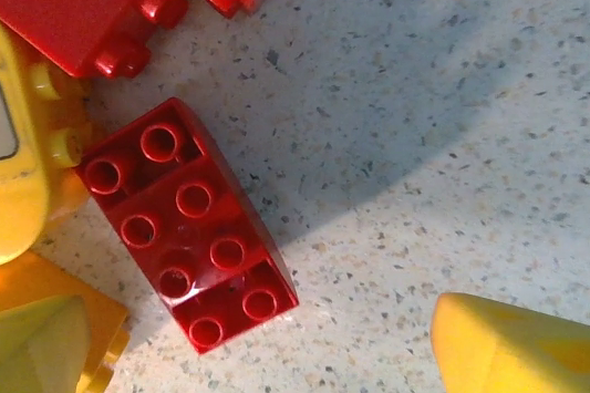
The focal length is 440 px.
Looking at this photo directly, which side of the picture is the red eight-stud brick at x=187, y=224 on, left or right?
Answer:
Left.
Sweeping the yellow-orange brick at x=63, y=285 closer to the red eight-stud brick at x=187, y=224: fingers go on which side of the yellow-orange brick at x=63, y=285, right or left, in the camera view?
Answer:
Left.
